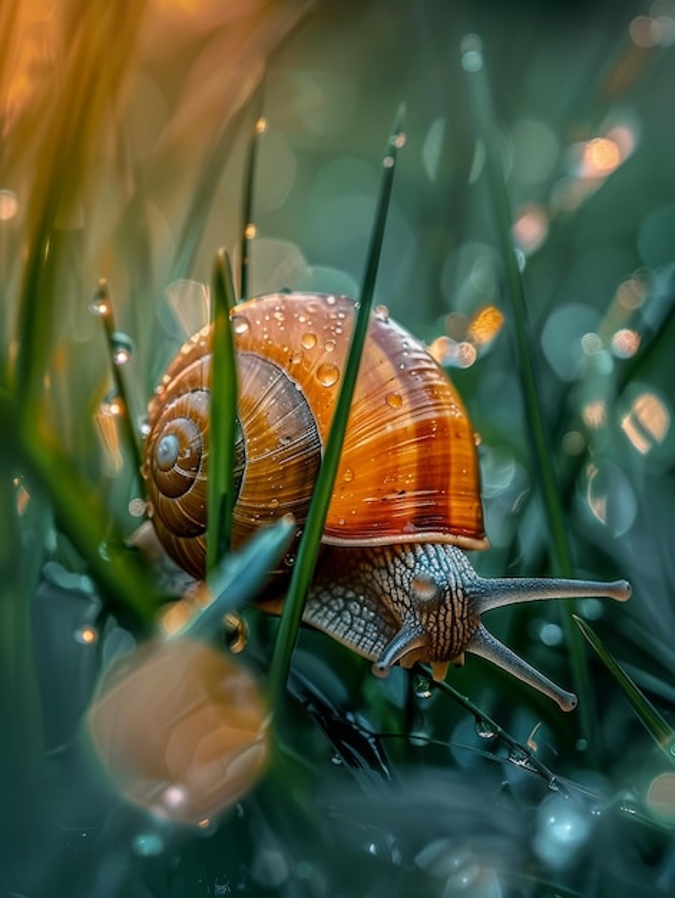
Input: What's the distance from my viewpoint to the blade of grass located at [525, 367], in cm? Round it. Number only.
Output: 12
